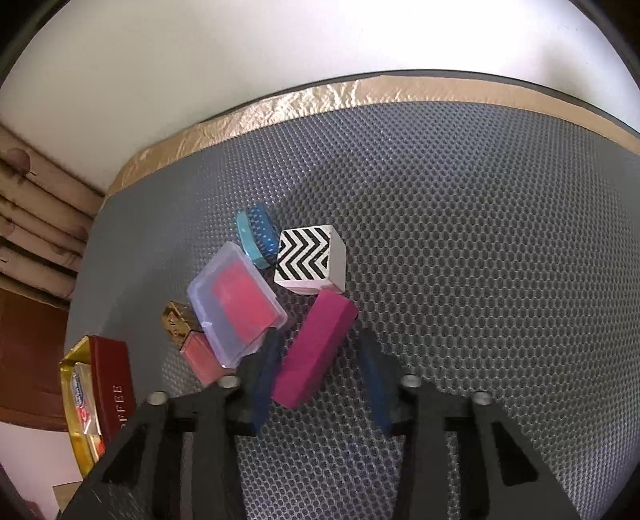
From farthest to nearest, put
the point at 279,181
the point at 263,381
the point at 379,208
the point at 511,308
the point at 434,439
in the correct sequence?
the point at 279,181
the point at 379,208
the point at 511,308
the point at 263,381
the point at 434,439

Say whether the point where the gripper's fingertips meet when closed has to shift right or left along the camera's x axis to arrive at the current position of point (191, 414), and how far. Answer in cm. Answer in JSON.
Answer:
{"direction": "left", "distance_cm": 4.4}

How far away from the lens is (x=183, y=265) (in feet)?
0.772

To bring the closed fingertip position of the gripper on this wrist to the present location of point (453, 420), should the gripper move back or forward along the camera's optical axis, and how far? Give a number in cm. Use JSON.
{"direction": "back", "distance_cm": 6.8}

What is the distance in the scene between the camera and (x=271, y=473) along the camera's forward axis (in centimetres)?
13.2

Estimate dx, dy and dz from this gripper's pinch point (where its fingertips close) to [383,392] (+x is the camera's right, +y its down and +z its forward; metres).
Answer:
(0.022, 0.007, -0.051)

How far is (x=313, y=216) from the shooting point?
0.613ft

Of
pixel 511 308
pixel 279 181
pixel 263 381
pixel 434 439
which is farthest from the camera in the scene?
pixel 279 181

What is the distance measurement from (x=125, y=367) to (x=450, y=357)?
1.025 feet

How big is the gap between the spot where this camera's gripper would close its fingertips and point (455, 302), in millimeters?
83

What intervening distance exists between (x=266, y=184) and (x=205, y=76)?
0.791 feet

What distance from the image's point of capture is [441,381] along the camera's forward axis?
0.120 meters

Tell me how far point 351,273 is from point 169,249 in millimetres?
224

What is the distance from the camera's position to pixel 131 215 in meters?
0.335

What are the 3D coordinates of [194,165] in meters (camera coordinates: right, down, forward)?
(-0.177, -0.149, 0.295)

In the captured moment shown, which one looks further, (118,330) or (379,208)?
(118,330)

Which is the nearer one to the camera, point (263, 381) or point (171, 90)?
point (263, 381)

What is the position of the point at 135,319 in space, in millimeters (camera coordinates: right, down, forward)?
(-226, 61, 238)

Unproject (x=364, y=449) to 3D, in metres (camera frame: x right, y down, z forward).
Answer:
(0.028, 0.111, 0.122)

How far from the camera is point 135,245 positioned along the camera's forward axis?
0.295m

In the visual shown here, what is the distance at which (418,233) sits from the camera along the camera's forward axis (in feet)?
0.504

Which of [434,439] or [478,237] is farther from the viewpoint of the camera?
[478,237]

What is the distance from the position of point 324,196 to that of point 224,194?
12.1 cm

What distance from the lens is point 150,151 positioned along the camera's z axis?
389 mm

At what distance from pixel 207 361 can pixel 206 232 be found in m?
0.141

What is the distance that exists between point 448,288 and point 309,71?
0.319 m

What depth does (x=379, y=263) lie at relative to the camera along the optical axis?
15.7 cm
